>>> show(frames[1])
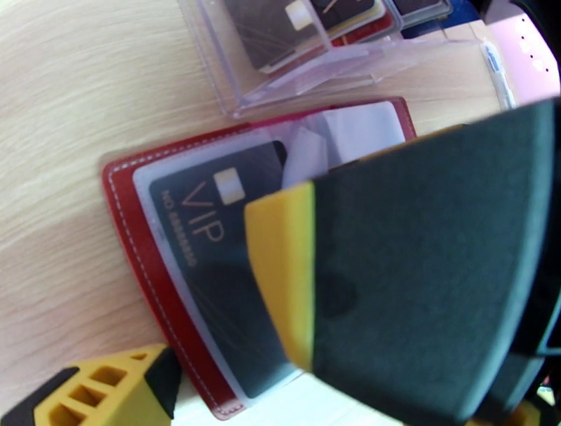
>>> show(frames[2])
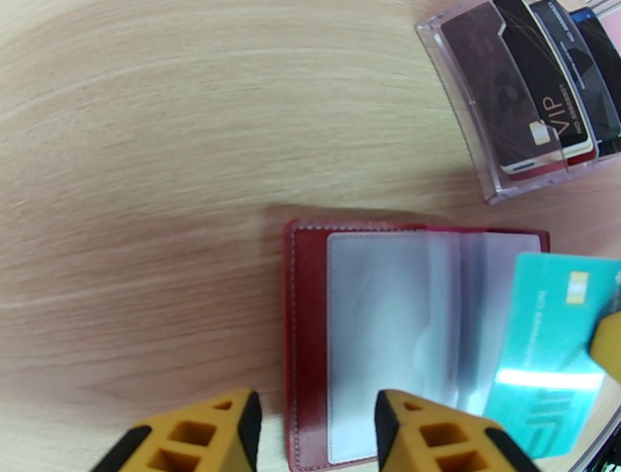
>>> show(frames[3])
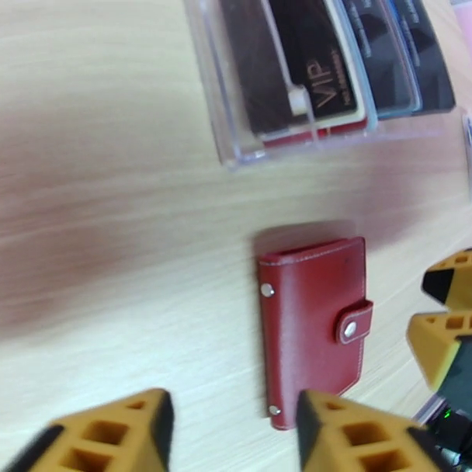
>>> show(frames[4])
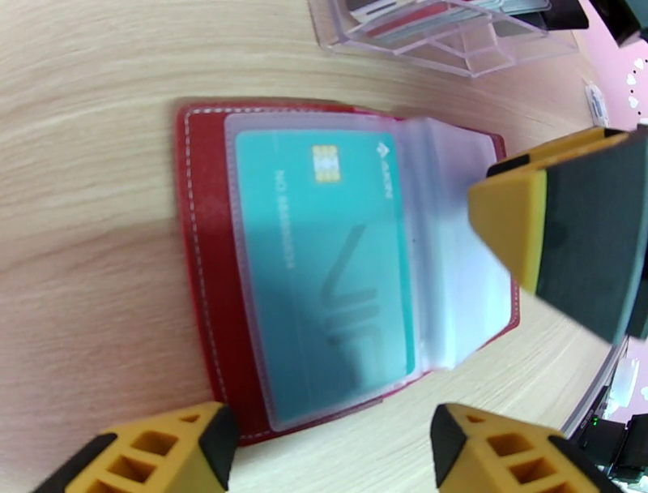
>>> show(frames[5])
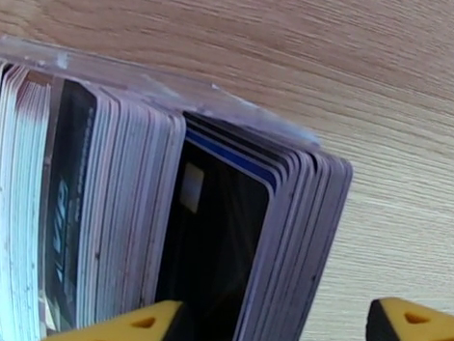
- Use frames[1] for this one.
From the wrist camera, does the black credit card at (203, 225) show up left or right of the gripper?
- left
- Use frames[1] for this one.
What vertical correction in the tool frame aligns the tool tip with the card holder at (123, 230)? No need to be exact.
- 4 centimetres up
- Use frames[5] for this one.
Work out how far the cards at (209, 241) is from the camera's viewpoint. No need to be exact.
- approximately 8 centimetres
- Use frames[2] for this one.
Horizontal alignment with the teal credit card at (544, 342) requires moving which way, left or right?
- right
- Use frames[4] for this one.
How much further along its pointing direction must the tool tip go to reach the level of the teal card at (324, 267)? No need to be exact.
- approximately 3 centimetres
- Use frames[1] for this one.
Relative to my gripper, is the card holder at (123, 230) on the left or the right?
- left
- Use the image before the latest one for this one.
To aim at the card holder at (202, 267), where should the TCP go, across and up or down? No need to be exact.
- 4 centimetres left, then 4 centimetres up
